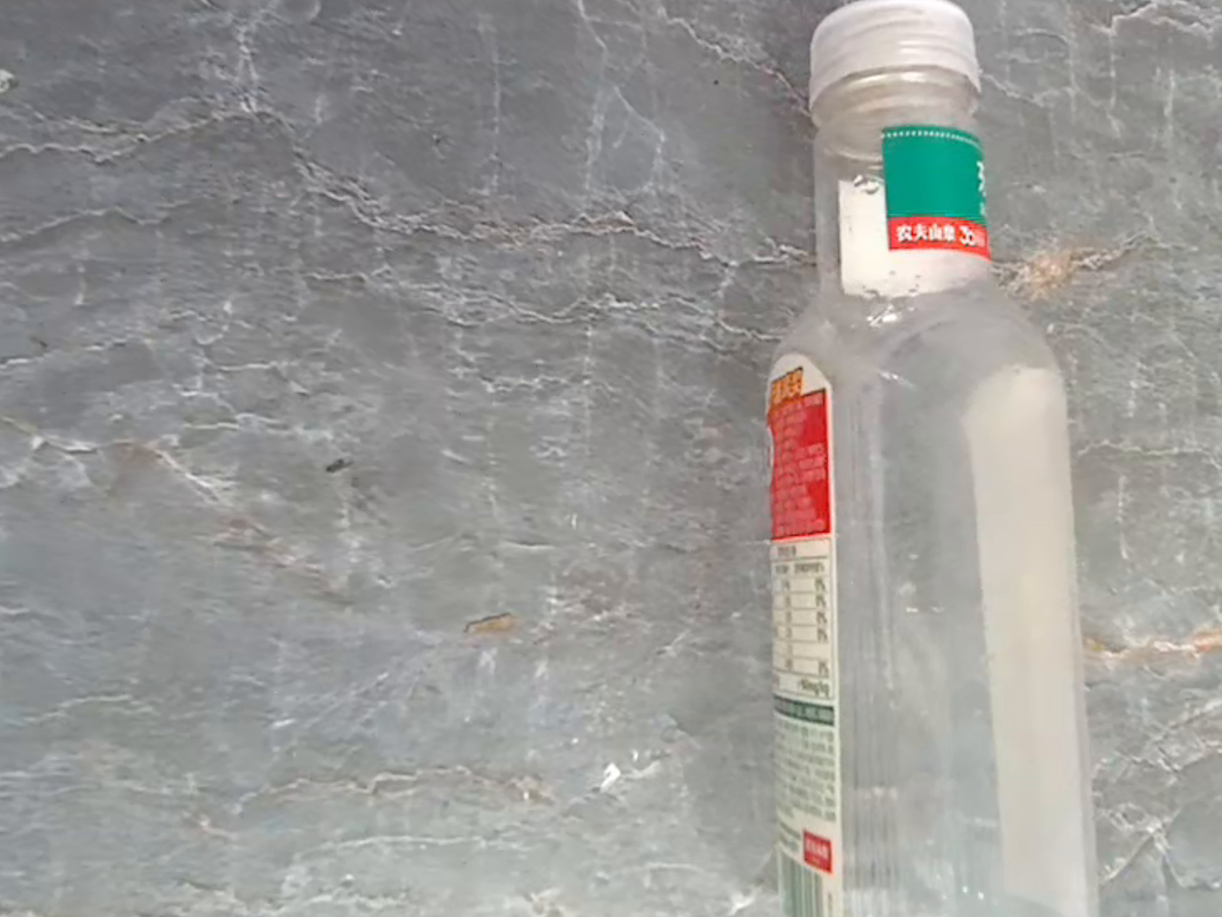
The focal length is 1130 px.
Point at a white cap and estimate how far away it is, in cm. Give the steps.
Location: (895, 32)
Edge pixels: (812, 51), (972, 36)
Size in the image = √((972 - 812)² + (51 - 36)²) = 161 px
Real size ≈ 3.6 cm
Depth = focal length × real size / size in the image = 1130 × 3.6 / 161 = 25.3 cm
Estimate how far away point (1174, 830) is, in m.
0.319
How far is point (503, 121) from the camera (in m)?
0.270
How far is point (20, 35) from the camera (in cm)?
23.5
